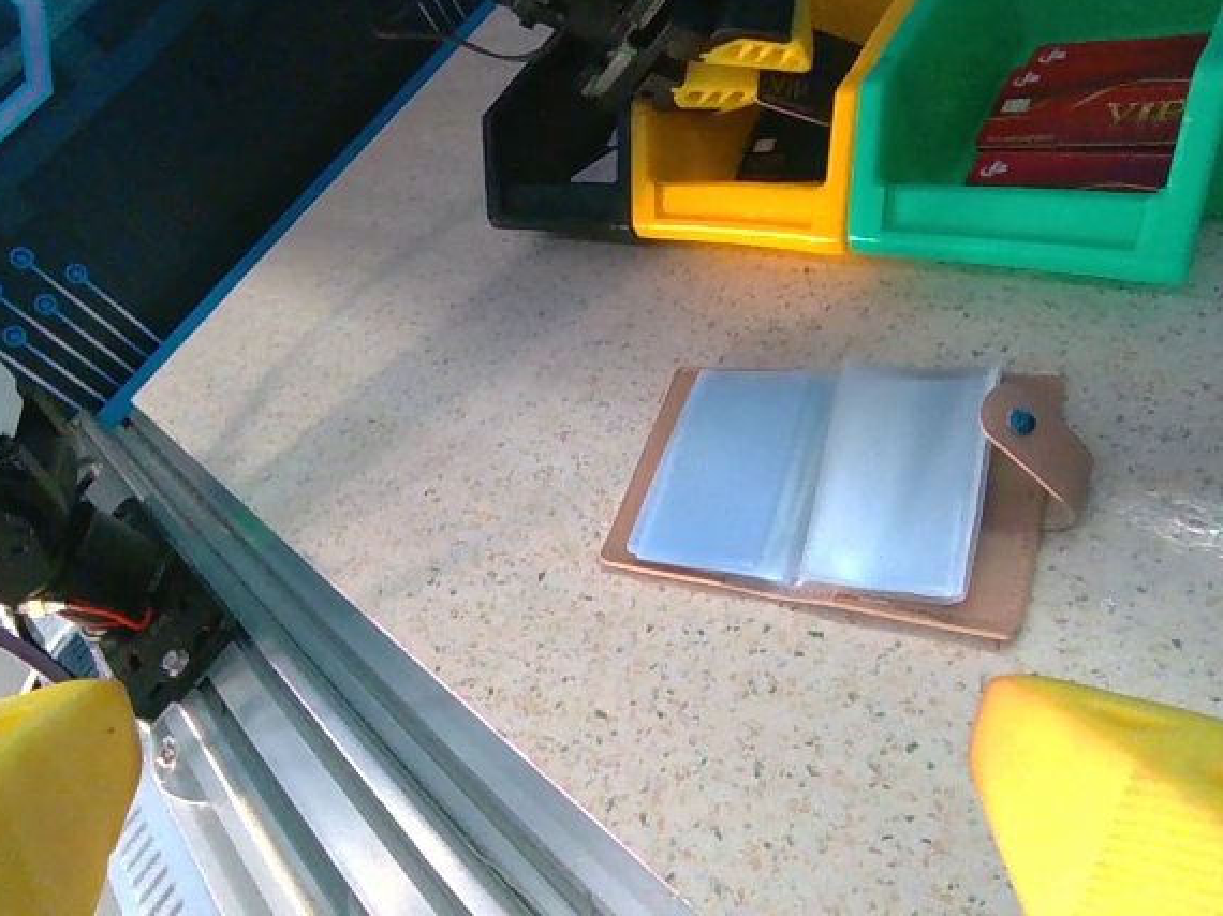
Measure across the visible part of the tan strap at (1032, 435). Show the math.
Physical size ≈ 4.6 cm
Edge pixels: (1000, 385), (1081, 509)
Apparent size = √((1081 - 1000)² + (509 - 385)²) = 148 px
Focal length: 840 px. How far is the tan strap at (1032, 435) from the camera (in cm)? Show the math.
Depth = focal length · physical size / apparent size = 840 · 4.6 / 148 = 26.1 cm
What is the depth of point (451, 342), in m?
0.524
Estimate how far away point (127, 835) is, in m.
0.409
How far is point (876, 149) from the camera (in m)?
0.337
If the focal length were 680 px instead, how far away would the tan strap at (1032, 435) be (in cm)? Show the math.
Depth = focal length · physical size / apparent size = 680 · 4.6 / 148 = 21.1 cm
